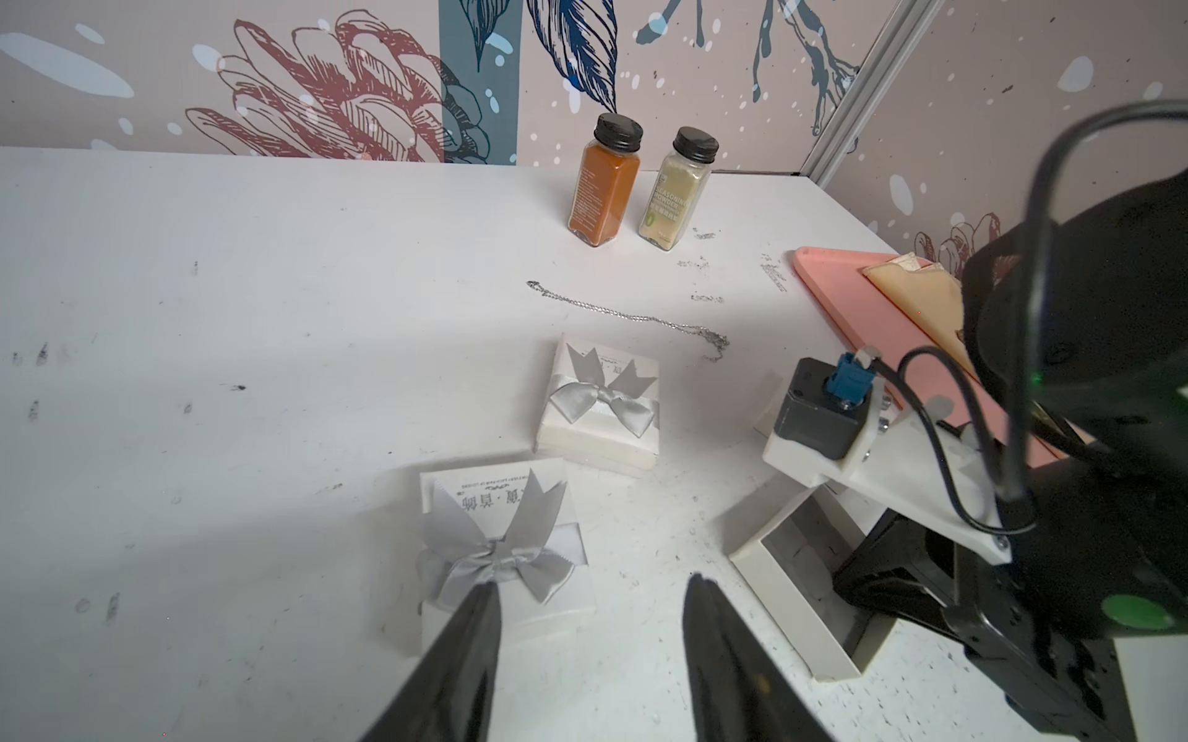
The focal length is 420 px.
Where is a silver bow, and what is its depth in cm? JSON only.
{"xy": [583, 392], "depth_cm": 25.6}
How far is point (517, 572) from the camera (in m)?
0.18
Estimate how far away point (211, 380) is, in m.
0.24
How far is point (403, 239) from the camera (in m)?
0.36
